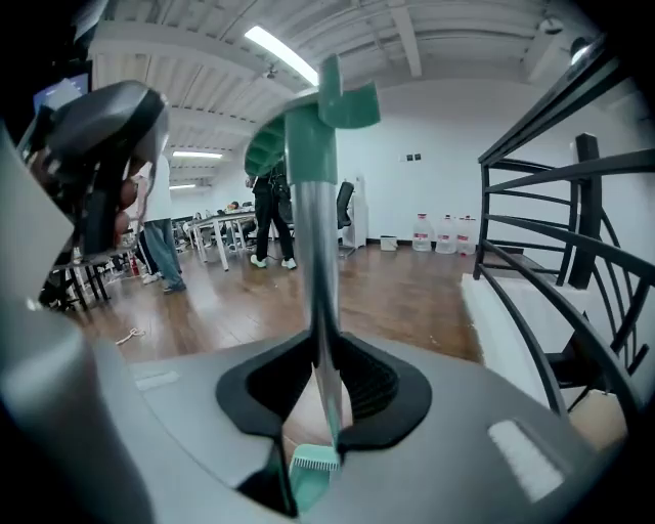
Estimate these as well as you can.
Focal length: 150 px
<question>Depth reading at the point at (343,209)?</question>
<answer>about 2.06 m</answer>
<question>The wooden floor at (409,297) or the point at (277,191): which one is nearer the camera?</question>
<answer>the wooden floor at (409,297)</answer>
